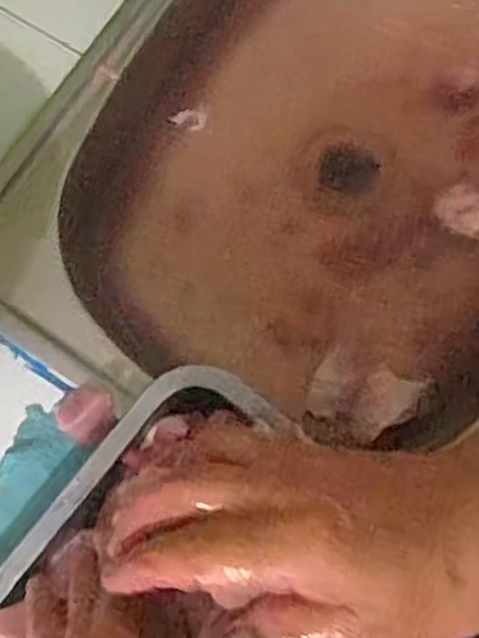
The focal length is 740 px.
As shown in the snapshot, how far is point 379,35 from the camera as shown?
609mm

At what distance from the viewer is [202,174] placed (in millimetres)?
590

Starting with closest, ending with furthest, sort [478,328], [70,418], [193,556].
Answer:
[193,556] < [70,418] < [478,328]

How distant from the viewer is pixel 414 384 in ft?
1.802

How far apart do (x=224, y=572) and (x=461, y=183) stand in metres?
0.392

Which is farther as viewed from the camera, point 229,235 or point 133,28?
point 229,235

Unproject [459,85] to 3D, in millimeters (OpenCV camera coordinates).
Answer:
(181, -192, 600)

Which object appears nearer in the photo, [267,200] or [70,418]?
[70,418]

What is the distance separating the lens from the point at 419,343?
56.1 centimetres

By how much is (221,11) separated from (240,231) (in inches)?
7.64

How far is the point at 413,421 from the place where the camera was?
1.767 ft

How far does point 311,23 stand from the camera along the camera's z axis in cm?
60.7

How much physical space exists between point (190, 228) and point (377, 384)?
17.9 cm

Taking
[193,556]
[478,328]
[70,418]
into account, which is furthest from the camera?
[478,328]

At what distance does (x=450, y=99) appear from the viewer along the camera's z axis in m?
0.600

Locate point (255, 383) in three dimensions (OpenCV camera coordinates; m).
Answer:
(0.010, 0.043, 0.547)

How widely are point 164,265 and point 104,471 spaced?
0.197 meters

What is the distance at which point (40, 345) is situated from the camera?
46.7cm

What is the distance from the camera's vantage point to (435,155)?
0.596 m

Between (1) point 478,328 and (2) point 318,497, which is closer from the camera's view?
(2) point 318,497

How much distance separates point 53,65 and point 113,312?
0.618 ft

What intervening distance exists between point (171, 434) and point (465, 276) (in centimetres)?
27.0

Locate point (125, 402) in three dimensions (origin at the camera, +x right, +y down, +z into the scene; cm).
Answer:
(-6.9, 4.8, 45.7)
